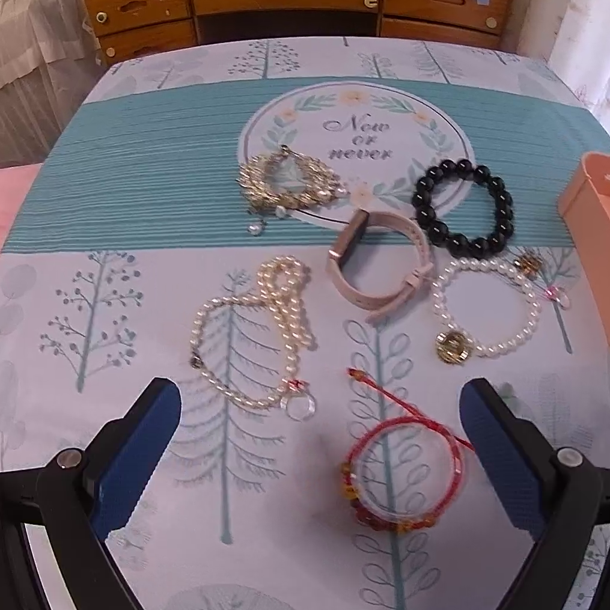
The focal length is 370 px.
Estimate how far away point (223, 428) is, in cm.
18.3
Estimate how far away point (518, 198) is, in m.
0.273
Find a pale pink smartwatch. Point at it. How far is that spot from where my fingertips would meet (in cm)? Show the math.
Where the fingertips would meet: at (321, 369), depth ≈ 13.1 cm
Pale pink smartwatch: at (382, 305), depth ≈ 21.4 cm
Ahead = object depth - fingertip depth = 21.4 - 13.1 = 8.3 cm
Right of the fingertips ≈ 3.6 cm
Down from the fingertips ≈ -1.6 cm
Distance = √(ahead² + right² + down²) = √(8.3² + 3.6² + (-1.6)²) = 9.2 cm
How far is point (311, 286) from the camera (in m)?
0.229
